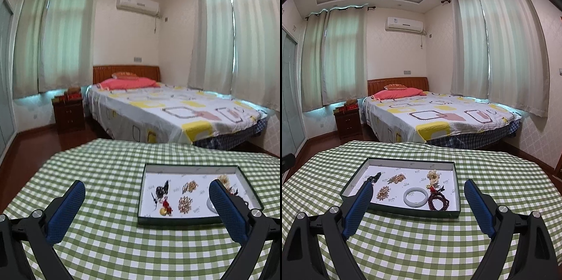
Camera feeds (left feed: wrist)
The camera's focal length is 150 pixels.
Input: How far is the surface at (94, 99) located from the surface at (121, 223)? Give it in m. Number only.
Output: 1.84
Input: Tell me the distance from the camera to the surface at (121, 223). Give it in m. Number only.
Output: 0.31
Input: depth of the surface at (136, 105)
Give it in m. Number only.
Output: 1.03
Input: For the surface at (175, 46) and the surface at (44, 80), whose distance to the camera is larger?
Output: surface at (175, 46)
